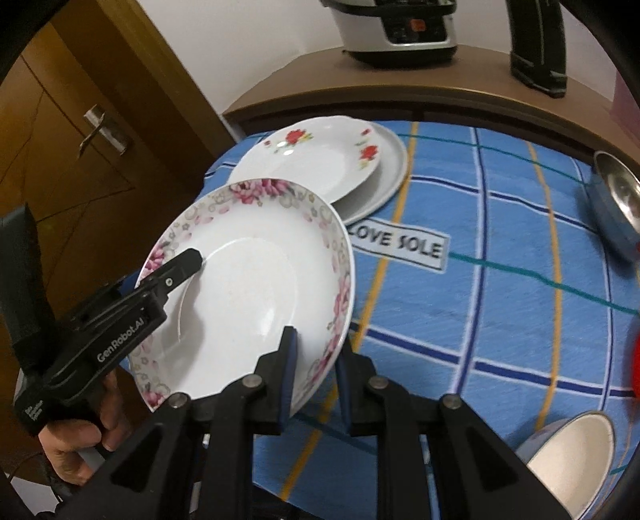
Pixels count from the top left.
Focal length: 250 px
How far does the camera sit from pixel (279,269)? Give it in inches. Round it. 6
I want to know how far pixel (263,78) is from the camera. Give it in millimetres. 456
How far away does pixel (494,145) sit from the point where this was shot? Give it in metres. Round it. 0.20
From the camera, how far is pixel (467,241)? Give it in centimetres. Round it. 17
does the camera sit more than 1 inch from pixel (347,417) Yes
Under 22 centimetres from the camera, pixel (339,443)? Yes
